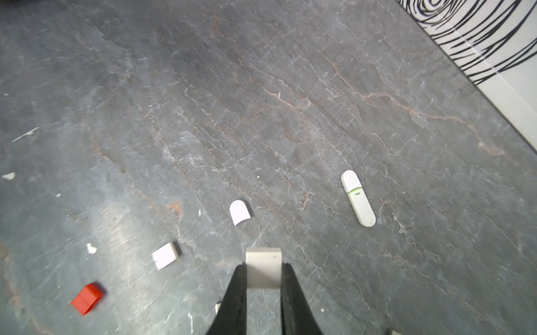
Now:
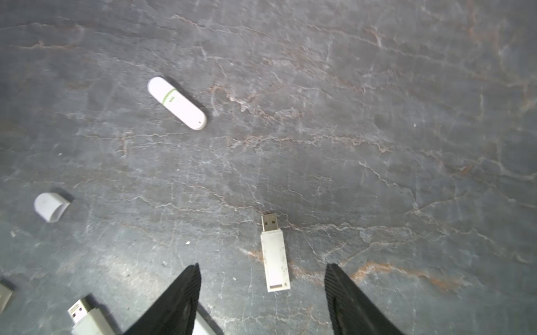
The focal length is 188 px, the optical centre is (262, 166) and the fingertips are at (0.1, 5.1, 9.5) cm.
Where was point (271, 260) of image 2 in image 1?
out of view
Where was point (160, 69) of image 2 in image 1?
[351, 163]
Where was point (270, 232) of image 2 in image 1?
out of view
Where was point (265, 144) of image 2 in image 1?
[408, 269]
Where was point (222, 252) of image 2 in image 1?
out of view
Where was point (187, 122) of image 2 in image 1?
[361, 217]
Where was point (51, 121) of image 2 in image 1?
[262, 150]
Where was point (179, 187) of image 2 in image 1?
[332, 260]
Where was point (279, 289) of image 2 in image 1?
out of view
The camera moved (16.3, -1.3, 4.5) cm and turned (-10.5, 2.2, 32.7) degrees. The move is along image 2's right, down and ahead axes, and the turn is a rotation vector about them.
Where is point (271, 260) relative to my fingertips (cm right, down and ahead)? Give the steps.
In image 1: out of view, so can't triangulate
Depth ≈ 14.6 cm
Right of the camera ≈ 0.7 cm
Down from the camera ≈ 6.8 cm
From the fingertips = (right, down, depth) - fingertips = (0.7, 6.8, 14.6) - (0.1, 5.1, 9.5) = (0.6, 1.7, 5.1) cm
Is that point where the fingertips would close? no
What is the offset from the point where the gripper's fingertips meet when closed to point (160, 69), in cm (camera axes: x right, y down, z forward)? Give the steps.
In image 1: (351, 163)
Lens distortion: small
Corrected for the turn = (351, 163) rotated by (10.5, -2.2, -32.7) degrees = (321, 83)
Disparity in x = 321 - 160 = 161 px
Pixels from centre = 321 - 262 = 59 px
Depth = (focal length * move right - pixels from centre * move ahead) / disparity = (188 * 16.3 - 59 * 4.5) / 161 = (3064.4 - 265.5) / 161 = 2798.9 / 161 = 17.4 cm
Right of the camera ≈ -9.6 cm
Down from the camera ≈ -8.4 cm
From the fingertips = (right, down, depth) - fingertips = (-9.6, -8.4, 17.4) - (0.1, 5.1, 9.5) = (-9.7, -13.5, 7.9) cm
Is that point where the fingertips would close? no
